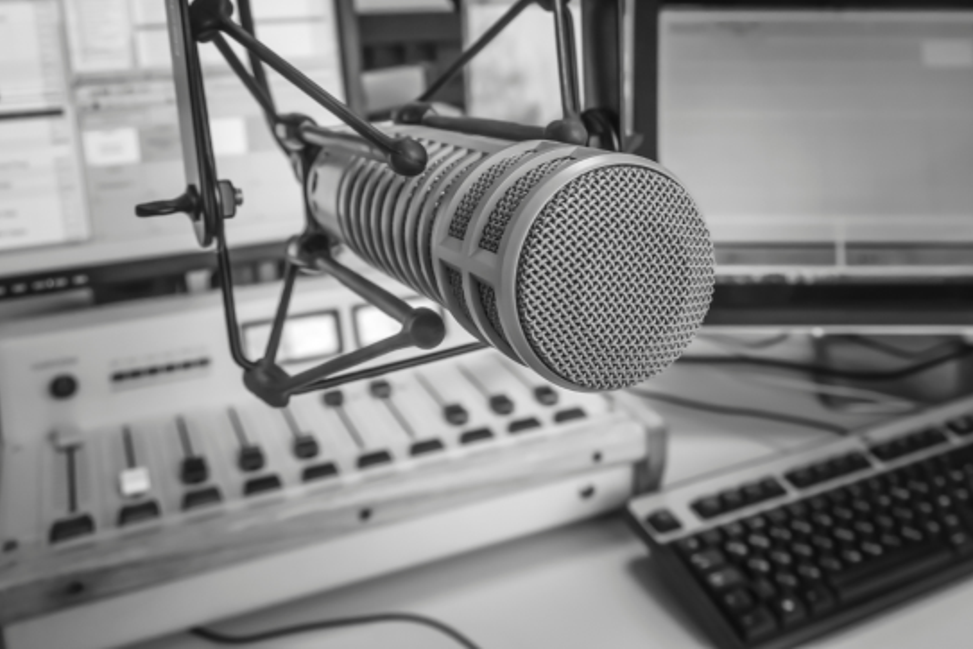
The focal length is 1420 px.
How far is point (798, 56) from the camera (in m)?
1.165
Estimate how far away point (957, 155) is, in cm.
115.6
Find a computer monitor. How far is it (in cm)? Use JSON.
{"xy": [939, 155], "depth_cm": 115.5}
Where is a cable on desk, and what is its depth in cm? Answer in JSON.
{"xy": [848, 373], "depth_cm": 123.6}
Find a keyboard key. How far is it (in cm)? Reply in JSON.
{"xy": [887, 572], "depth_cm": 90.4}
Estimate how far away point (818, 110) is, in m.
1.159
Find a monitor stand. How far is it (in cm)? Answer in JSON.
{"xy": [900, 359], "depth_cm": 127.4}
